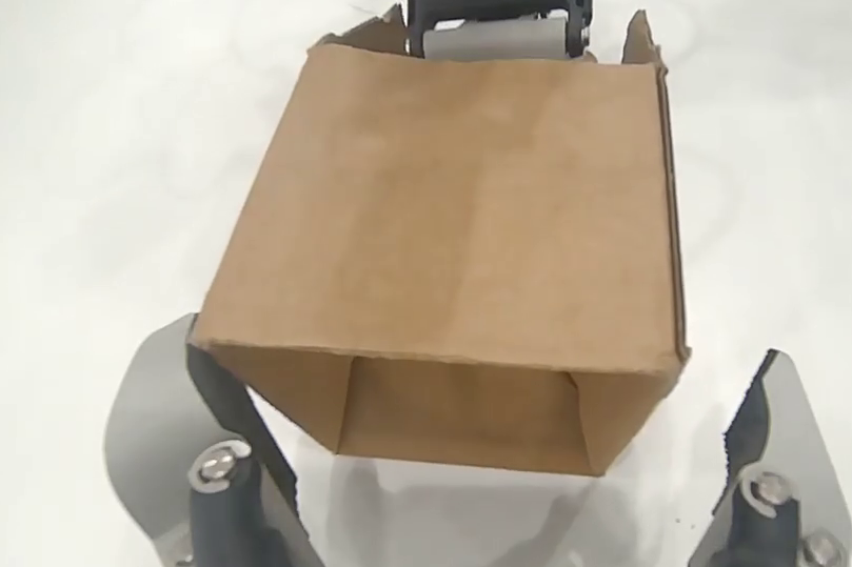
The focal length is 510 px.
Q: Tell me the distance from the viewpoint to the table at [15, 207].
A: About 20.5 centimetres
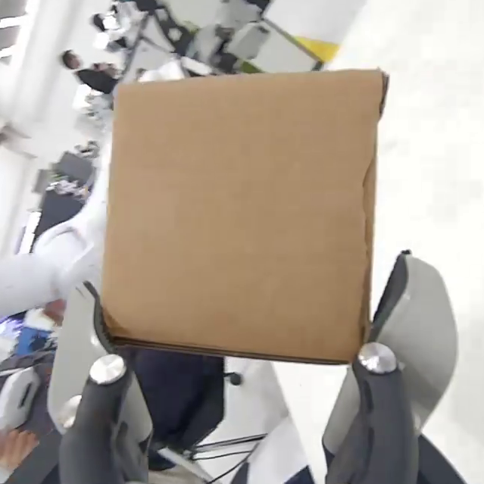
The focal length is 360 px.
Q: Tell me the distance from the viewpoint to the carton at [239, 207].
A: About 10.1 centimetres
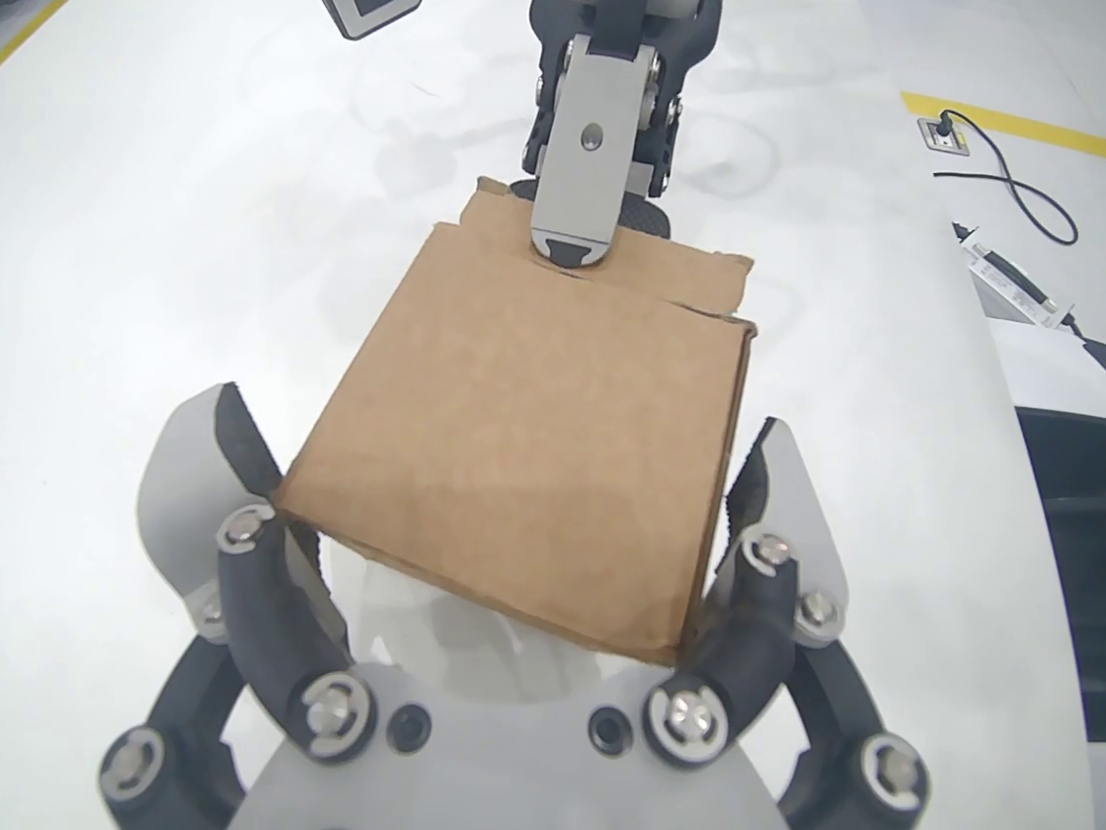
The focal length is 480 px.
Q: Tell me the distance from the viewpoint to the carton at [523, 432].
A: About 9.7 centimetres
